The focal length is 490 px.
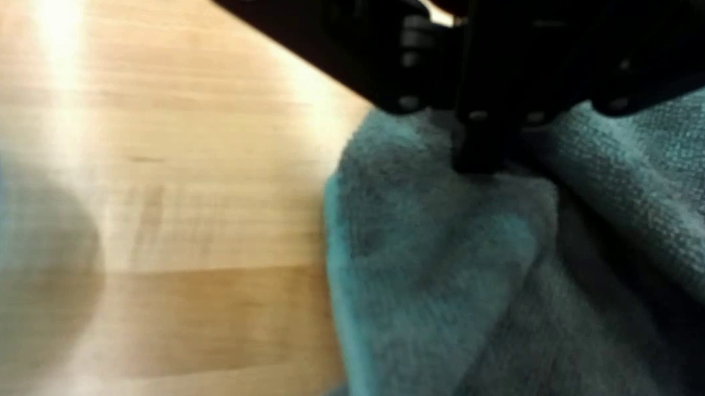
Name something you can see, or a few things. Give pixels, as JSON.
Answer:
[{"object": "blue-green towel", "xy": [473, 310]}]

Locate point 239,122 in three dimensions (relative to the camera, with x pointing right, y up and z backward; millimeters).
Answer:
(-37, 25, -164)

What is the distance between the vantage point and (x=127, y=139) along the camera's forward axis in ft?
0.506

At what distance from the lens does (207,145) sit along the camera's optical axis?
0.521ft

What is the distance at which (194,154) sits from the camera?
157mm

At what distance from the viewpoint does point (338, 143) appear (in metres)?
0.168

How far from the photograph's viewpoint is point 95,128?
15.3 cm

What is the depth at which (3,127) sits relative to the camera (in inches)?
5.80

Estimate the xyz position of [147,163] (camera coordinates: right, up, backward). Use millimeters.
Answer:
(-63, 11, -153)

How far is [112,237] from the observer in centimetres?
14.3

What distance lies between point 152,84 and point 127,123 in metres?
0.016

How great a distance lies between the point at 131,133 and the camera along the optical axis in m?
0.155
